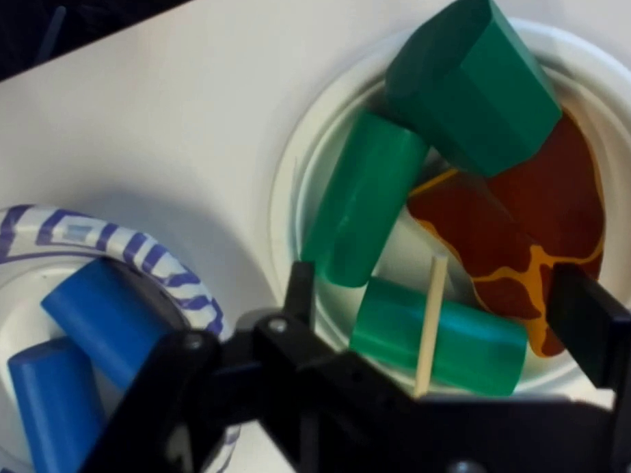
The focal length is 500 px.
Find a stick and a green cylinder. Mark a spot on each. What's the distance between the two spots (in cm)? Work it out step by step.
Stick: at (439, 262), depth ≈ 18.5 cm
Green cylinder: at (384, 152), depth ≈ 17.4 cm
Offset across the image ≈ 4.4 cm
Depth offset = 18.5 − 17.4 = 1.1 cm
Straight-line distance = √(offset across the image² + depth offset²) = √(4.4² + 1.1²) = 4.5 cm
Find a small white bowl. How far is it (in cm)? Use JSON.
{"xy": [627, 126], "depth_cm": 17.6}
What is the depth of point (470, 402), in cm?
9.7
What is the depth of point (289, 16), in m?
0.20
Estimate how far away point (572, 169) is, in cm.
17.8
